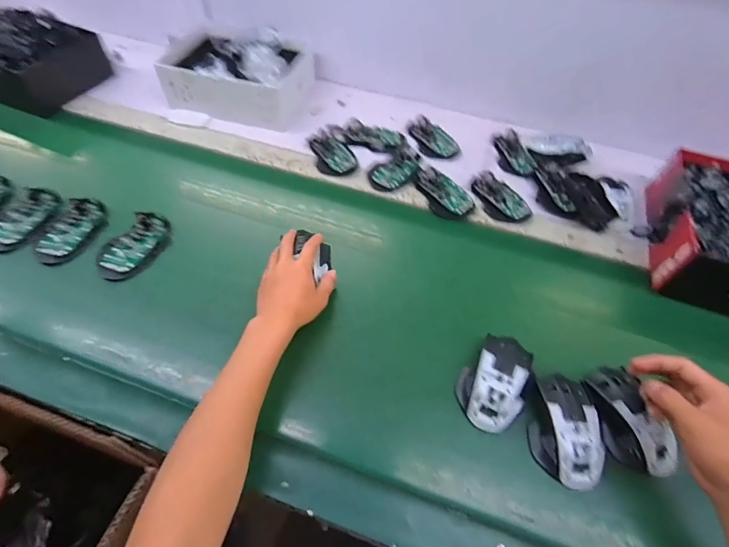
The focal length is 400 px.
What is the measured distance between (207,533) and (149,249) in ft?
1.300

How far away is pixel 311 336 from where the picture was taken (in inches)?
24.42

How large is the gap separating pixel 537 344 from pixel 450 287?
0.517 ft

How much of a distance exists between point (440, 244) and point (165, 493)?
480mm

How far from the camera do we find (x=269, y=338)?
1.397ft

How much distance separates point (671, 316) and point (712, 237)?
0.483 ft

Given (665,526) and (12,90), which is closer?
(665,526)

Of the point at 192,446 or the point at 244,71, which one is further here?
the point at 244,71

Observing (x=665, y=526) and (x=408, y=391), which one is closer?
(x=665, y=526)

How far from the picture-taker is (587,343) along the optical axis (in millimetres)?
585

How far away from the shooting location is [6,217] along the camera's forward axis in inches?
23.04

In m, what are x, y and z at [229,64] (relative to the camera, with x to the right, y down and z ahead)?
(-0.259, -0.401, 0.761)

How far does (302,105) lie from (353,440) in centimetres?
62.4

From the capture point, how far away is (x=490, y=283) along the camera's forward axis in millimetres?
628

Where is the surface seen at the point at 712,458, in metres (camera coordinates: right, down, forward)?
(0.303, 0.161, 0.352)

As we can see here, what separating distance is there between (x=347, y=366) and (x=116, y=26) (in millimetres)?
1245

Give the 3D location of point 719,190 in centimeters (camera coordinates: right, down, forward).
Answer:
(55.4, -12.9, 62.9)

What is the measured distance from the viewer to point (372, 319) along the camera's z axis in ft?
2.127

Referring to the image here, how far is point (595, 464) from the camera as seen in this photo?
0.422m

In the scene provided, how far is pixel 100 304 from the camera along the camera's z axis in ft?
1.773

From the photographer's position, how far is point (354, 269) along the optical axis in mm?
641

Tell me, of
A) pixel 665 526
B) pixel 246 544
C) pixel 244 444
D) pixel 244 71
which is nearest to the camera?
pixel 244 444

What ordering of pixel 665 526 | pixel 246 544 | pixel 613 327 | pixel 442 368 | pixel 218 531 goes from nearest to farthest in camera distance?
pixel 218 531, pixel 665 526, pixel 613 327, pixel 442 368, pixel 246 544
